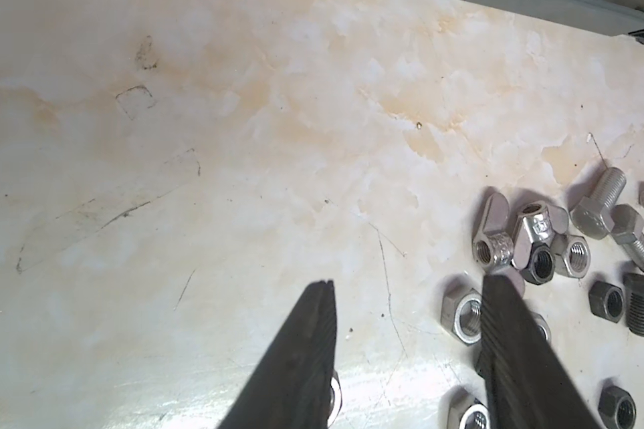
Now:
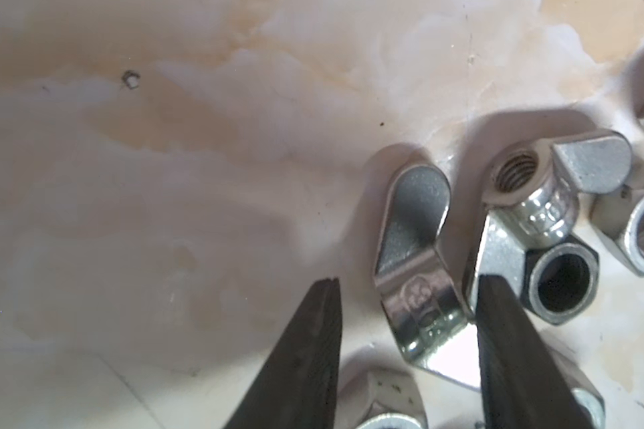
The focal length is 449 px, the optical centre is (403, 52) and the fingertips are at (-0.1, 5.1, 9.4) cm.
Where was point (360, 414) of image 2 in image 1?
[464, 296]
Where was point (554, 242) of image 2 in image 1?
[541, 243]
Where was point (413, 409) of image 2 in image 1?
[479, 309]
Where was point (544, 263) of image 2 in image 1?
[537, 251]
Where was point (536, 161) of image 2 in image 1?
[540, 206]
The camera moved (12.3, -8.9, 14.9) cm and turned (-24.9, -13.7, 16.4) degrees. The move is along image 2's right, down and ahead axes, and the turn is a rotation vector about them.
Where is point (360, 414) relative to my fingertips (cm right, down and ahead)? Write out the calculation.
In image 1: (464, 296)
Lens distortion: small
With the camera's turn undone = (464, 296) rotated by (24.9, 13.7, -16.4) degrees = (603, 51)
Disparity in y = 51 − 414 = -363 px
Pixels from centre = 51 − 52 = -1 px
Depth = (focal length × move down − pixels from centre × move ahead) ÷ disparity = (449 × (-8.9) − (-1) × 14.9) ÷ (-363) = (-3996.1 − (-14.9)) ÷ (-363) = -3981.2 ÷ (-363) = 11.0 cm
Right of the camera ≈ -1.1 cm
Down from the camera ≈ 8.3 cm
From the fingertips = (right, down, depth) − fingertips = (-1.1, 8.3, 11.0) − (-0.1, 5.1, 9.4) = (-1.0, 3.2, 1.6) cm
Between the fingers? no
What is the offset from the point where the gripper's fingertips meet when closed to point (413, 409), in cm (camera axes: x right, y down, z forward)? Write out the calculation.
In image 1: (479, 309)
Lens distortion: small
With the camera's turn undone = (479, 309) rotated by (24.9, 13.7, -16.4) degrees = (620, 59)
Disparity in y = 59 − 409 = -350 px
Pixels from centre = 59 − 52 = 7 px
Depth = (focal length × move down − pixels from centre × move ahead) ÷ disparity = (449 × (-8.9) − 7 × 14.9) ÷ (-350) = (-3996.1 − 104.3) ÷ (-350) = -4100.4 ÷ (-350) = 11.7 cm
Right of the camera ≈ 0.3 cm
Down from the camera ≈ 8.7 cm
From the fingertips = (right, down, depth) − fingertips = (0.3, 8.7, 11.7) − (-0.1, 5.1, 9.4) = (0.4, 3.6, 2.3) cm
Between the fingers? no
